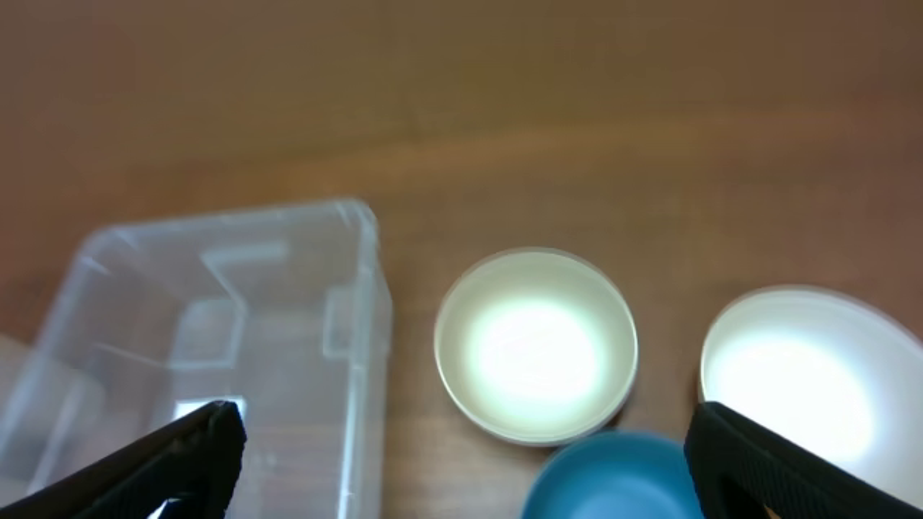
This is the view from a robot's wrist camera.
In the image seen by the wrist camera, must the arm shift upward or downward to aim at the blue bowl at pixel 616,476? down
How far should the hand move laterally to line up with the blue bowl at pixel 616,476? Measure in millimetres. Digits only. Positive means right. 127
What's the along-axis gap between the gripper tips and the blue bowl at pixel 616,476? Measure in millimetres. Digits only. 197
